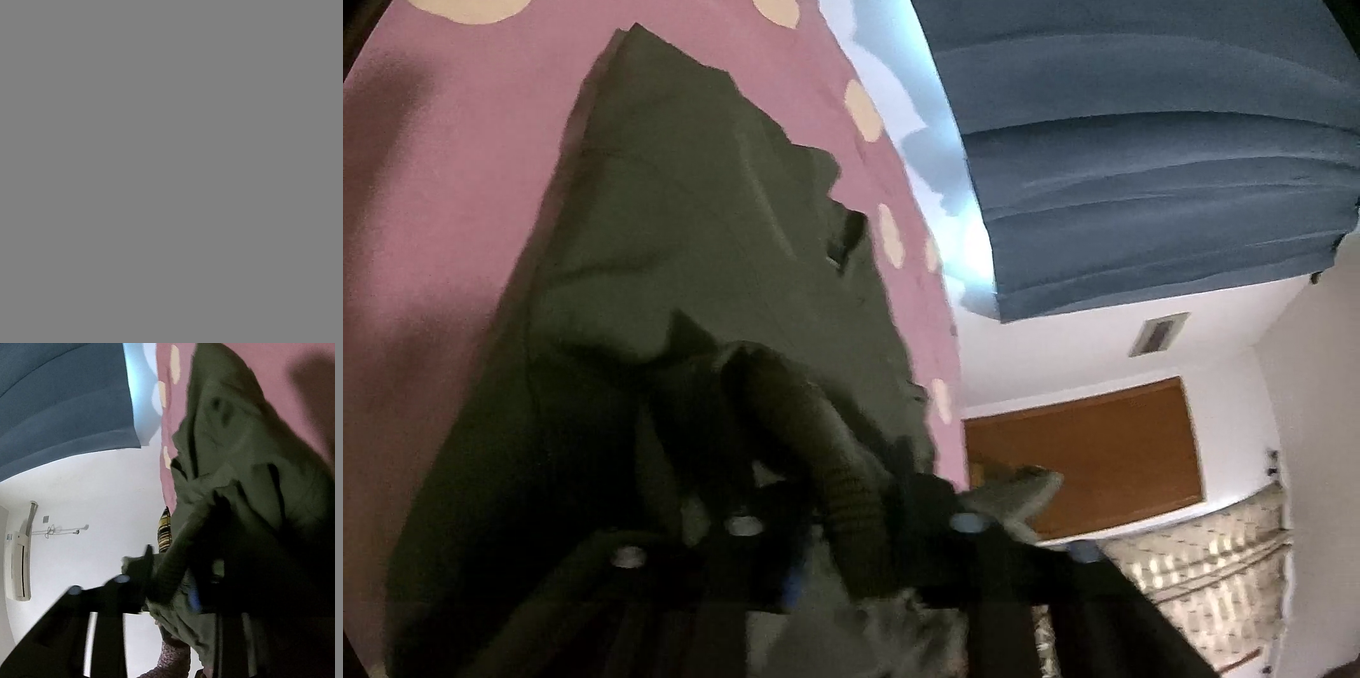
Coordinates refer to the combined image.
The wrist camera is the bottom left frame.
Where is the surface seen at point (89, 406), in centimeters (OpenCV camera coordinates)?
(-36.4, -48.4, 56.2)

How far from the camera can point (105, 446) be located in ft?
2.829

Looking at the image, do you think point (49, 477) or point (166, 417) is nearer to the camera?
point (166, 417)

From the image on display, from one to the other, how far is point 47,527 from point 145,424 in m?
1.373

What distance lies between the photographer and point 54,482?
3.785 ft

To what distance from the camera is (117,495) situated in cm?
145.8

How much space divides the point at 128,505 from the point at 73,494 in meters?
0.588

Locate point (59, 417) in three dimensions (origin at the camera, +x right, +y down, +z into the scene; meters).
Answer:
(-0.536, -0.459, 0.560)

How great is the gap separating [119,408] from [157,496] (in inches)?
37.00

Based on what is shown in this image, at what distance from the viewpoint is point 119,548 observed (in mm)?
1278

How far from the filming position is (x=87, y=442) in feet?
2.501

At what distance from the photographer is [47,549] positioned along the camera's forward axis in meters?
1.206

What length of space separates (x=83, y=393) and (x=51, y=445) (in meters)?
0.379

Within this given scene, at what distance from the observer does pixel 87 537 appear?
128.9 cm

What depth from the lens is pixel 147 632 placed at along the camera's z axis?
39.59 inches

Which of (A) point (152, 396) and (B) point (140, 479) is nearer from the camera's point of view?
(A) point (152, 396)

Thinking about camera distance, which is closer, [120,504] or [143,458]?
[143,458]

